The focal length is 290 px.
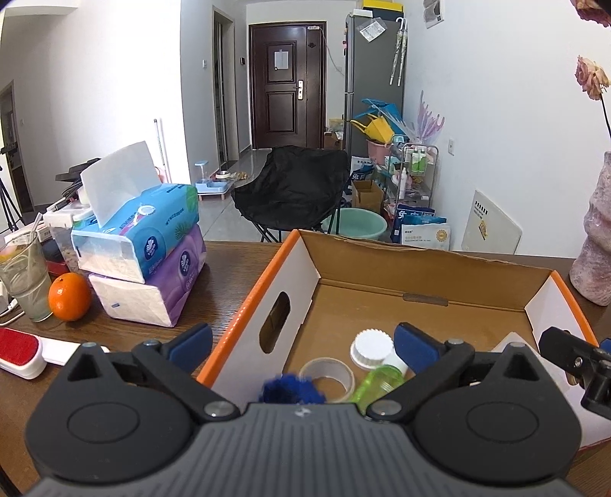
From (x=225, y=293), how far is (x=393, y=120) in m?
2.021

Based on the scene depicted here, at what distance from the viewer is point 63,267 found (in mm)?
322

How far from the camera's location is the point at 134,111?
6.845 feet

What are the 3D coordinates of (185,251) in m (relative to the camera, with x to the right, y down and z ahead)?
(-0.143, -0.004, 0.324)

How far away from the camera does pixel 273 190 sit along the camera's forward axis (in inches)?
61.38

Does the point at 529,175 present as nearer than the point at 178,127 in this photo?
Yes

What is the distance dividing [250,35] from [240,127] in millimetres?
1593

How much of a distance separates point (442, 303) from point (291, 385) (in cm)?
21.9

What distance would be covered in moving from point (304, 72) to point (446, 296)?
4.458 m

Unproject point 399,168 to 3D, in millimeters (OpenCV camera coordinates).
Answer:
(664, -600, 1859)

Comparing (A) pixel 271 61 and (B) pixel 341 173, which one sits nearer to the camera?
(B) pixel 341 173

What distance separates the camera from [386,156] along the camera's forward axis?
7.170ft

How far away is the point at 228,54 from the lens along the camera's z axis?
3.069 metres

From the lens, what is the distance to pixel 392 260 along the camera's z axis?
0.312 metres

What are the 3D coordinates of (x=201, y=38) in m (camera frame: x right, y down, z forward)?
(-1.049, -2.193, 2.147)

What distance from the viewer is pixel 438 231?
1.482 metres

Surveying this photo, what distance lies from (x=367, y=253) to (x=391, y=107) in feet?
7.405

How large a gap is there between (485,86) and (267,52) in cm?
375.0

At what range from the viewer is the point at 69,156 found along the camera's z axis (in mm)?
2310

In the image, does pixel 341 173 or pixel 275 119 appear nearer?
pixel 341 173

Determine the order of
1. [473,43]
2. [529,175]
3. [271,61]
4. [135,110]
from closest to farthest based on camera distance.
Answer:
[529,175] → [473,43] → [135,110] → [271,61]

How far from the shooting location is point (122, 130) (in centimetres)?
218.8

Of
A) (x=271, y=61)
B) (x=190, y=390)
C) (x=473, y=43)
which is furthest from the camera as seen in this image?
(x=271, y=61)
